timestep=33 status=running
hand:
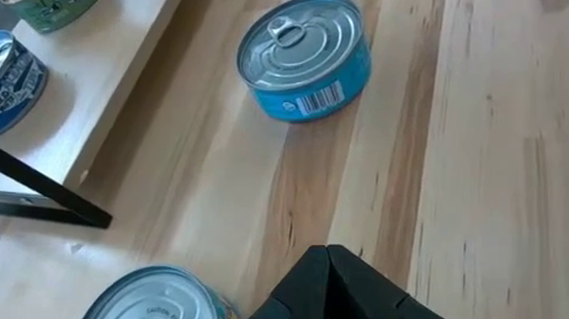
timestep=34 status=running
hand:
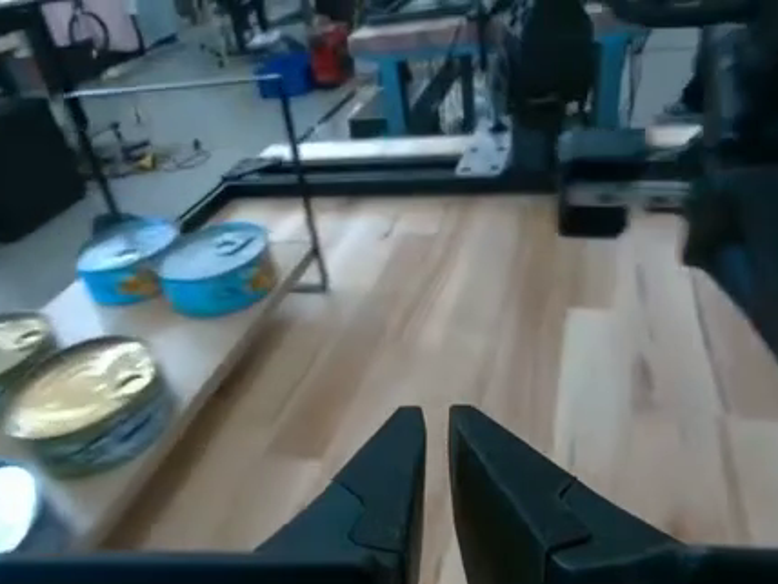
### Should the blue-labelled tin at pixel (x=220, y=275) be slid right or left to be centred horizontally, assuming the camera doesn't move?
Right.

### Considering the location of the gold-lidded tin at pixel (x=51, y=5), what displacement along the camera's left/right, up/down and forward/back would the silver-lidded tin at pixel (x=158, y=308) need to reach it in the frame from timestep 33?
Left 5.6 inches, up 8.6 inches, forward 5.8 inches.

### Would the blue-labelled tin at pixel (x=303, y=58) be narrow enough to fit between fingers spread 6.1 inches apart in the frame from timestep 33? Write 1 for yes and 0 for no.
1

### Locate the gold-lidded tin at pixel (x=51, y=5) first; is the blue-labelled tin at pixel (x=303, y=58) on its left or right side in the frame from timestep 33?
Right.

